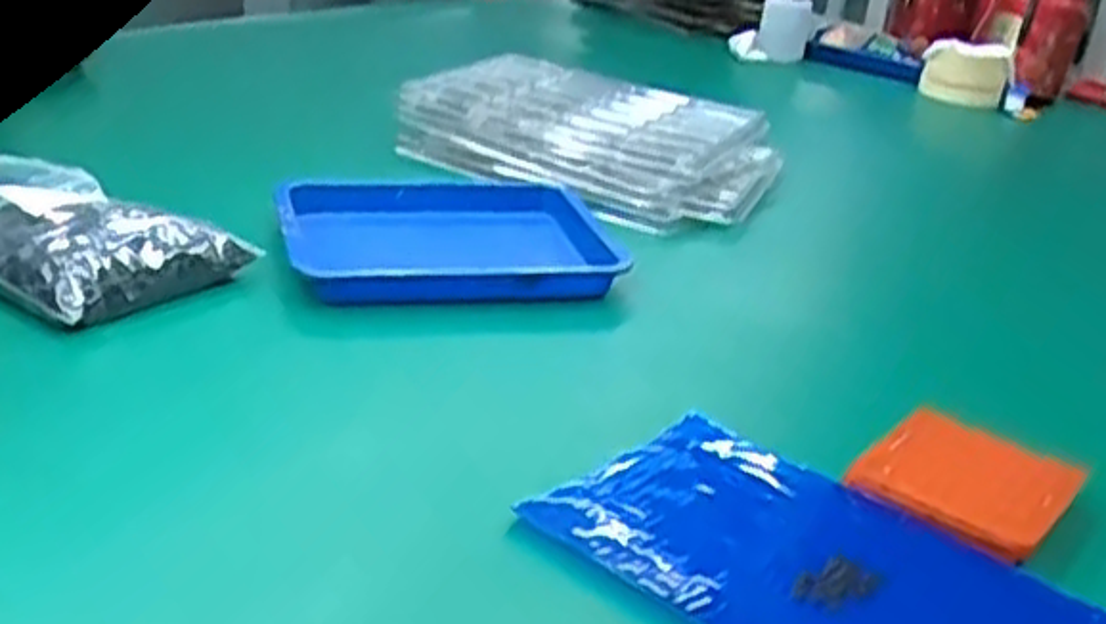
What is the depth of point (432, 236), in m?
0.774
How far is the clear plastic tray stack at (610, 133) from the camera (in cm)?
100.6
